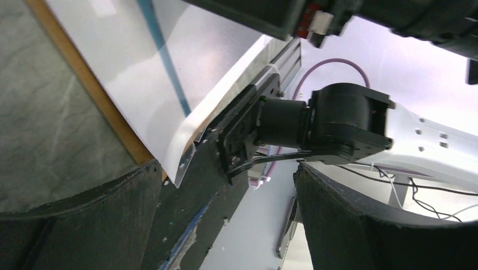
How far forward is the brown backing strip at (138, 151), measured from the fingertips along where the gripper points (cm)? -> 1.2 centimeters ahead.
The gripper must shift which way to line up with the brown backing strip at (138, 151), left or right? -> Easy: left.
